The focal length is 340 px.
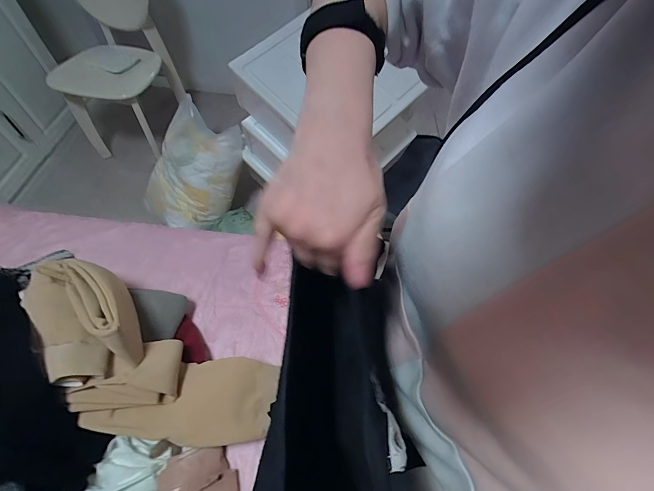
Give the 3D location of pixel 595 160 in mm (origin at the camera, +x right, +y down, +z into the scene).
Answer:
(122, -39, 155)

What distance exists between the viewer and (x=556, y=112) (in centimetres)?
16.4

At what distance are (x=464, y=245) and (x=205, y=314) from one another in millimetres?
846

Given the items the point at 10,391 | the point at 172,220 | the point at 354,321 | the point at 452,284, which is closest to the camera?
the point at 452,284

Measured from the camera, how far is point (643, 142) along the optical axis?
0.143 metres

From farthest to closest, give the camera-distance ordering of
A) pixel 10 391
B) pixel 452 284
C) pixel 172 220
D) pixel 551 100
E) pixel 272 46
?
pixel 172 220 > pixel 272 46 > pixel 10 391 > pixel 452 284 > pixel 551 100

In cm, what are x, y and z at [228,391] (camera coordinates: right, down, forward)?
(-20.6, 30.5, 71.0)

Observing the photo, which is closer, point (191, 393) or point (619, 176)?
point (619, 176)

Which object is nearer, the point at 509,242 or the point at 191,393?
the point at 509,242

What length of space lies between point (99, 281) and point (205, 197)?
26.98 inches

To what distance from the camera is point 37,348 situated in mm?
606

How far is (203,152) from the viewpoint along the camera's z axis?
4.177 ft

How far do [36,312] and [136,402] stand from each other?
0.261 m

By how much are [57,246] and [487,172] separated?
122.1 cm

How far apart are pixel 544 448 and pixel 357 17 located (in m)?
0.285

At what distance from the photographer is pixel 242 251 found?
1025mm

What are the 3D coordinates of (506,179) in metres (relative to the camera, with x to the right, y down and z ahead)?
(0.096, -0.035, 0.181)

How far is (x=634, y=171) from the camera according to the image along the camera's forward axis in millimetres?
145

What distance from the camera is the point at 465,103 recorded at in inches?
11.72

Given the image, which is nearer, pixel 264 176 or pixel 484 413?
pixel 484 413

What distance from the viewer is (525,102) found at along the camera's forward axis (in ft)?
0.576

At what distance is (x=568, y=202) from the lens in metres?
0.162
